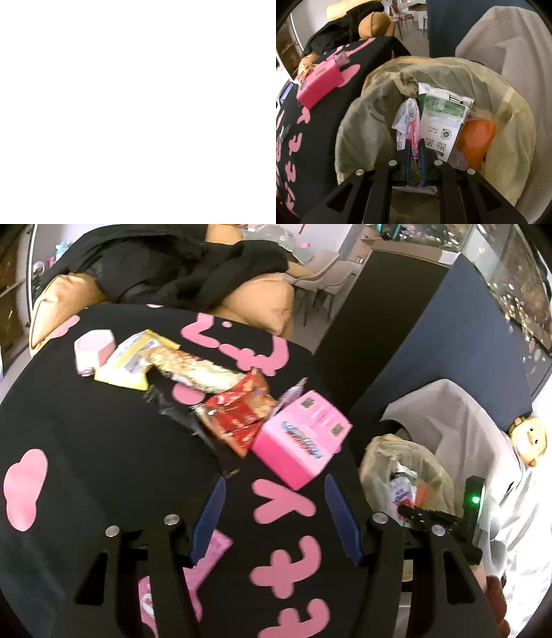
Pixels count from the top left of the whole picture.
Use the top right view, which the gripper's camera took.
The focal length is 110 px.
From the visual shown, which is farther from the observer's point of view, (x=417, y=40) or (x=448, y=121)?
(x=417, y=40)

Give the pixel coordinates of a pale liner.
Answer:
[508,107]

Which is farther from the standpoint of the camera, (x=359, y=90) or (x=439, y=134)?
(x=359, y=90)

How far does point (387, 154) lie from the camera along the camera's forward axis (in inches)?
4.74

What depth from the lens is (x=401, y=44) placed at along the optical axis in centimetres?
34.3

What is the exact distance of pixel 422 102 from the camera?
0.422 feet

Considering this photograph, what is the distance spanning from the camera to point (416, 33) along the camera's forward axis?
1872 mm

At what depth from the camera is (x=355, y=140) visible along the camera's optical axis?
106 mm

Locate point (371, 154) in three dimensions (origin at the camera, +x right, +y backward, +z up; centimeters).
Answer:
(-5.0, -11.2, -4.4)

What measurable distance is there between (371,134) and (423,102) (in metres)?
0.074

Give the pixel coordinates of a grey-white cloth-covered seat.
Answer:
(517, 43)

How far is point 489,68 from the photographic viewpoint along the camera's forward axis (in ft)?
0.629

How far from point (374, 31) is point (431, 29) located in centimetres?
25.4

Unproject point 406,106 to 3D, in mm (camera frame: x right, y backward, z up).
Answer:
(-9, -123, 11)

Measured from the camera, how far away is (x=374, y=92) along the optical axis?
0.128m

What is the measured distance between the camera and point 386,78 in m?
0.136

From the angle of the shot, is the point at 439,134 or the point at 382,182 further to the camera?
the point at 439,134

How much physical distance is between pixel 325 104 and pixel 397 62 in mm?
151

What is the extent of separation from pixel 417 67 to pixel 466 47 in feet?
0.625
